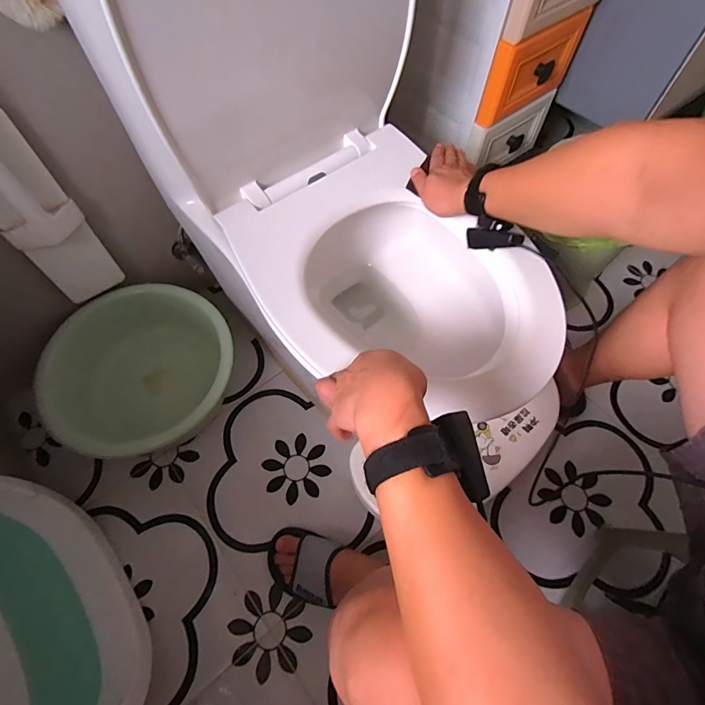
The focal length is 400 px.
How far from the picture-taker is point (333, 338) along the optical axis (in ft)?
1.675

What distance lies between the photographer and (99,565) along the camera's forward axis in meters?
0.722

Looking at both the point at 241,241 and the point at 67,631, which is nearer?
the point at 241,241

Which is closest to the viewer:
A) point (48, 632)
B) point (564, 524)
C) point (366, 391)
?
point (366, 391)

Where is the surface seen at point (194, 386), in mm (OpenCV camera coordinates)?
(-362, 79, 919)

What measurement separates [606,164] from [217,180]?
473 mm

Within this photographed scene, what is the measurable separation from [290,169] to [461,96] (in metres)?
0.425

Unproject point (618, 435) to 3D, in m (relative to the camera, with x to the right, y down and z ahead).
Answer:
(0.572, 0.179, 0.866)

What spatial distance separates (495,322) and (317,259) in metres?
0.343

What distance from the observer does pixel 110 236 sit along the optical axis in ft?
2.574

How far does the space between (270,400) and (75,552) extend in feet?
1.434

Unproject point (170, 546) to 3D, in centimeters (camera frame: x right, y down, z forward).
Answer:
(-35.0, 37.2, 77.2)

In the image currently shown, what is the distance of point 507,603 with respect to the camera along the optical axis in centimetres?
21.9

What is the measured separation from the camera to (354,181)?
0.622 meters

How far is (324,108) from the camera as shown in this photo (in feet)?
2.038

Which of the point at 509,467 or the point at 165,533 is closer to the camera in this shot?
the point at 509,467

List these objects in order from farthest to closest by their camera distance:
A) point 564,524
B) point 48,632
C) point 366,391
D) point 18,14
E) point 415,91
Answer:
point 415,91 > point 564,524 > point 48,632 > point 18,14 > point 366,391

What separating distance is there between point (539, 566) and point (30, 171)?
1.078 m

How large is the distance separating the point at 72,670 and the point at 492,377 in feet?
2.589

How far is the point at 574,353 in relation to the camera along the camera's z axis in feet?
2.622

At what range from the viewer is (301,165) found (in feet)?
2.131

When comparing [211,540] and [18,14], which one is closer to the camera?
[18,14]

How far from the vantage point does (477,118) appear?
32.05 inches
